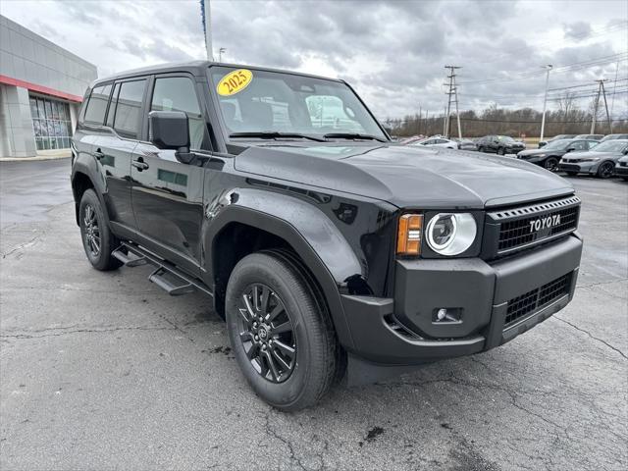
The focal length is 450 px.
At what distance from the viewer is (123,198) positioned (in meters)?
4.09

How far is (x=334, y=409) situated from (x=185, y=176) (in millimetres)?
1795

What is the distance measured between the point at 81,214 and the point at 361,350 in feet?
13.7

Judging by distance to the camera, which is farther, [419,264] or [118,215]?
[118,215]

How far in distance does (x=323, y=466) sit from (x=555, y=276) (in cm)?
155

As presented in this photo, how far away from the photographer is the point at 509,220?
2104 mm

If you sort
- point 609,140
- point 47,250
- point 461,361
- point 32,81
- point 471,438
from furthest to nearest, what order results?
1. point 32,81
2. point 609,140
3. point 47,250
4. point 461,361
5. point 471,438

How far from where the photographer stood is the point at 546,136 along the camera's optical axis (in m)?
73.1

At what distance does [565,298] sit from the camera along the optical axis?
263 cm

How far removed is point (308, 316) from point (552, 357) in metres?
2.13

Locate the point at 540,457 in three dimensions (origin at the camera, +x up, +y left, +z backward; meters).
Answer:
(-1.11, -1.13, -2.27)

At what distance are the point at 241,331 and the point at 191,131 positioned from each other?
1411 mm

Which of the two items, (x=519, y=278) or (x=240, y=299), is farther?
(x=240, y=299)

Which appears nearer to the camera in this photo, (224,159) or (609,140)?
(224,159)

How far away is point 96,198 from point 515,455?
168 inches

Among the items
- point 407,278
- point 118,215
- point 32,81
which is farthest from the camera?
point 32,81

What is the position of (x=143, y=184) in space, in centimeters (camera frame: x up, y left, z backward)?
(41, 137, -365)

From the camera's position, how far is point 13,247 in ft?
19.9

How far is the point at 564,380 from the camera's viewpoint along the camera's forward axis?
3.01m

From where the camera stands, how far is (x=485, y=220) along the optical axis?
6.66 ft

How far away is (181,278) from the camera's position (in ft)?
11.4

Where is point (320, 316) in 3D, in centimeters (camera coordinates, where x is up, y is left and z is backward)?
(-40, -3, -226)

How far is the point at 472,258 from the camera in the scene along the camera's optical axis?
2.02 metres
